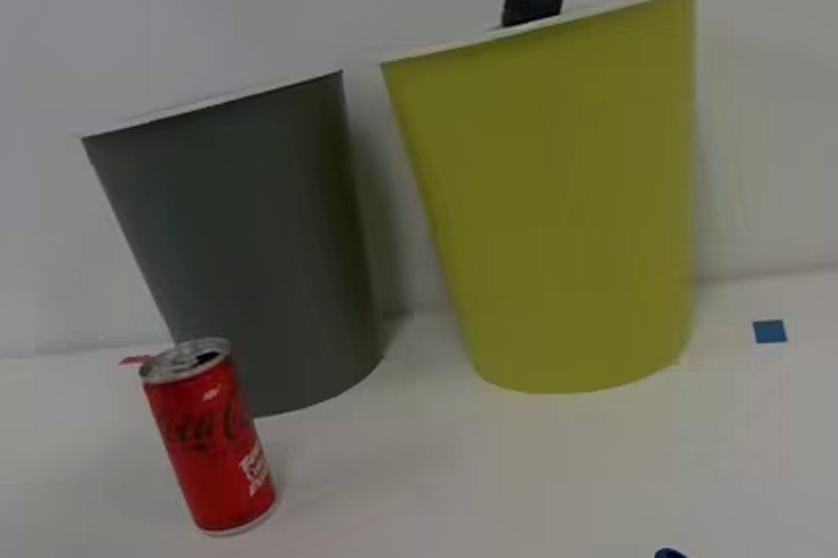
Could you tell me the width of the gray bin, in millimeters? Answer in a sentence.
The width across the gray bin works out to 163 mm.
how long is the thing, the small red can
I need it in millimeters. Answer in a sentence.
The actual length of the small red can is close to 113 mm.
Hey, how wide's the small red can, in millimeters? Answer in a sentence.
Side to side, the width of the small red can is about 49 mm.
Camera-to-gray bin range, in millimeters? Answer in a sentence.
The distance from the camera to the gray bin is 521 mm.
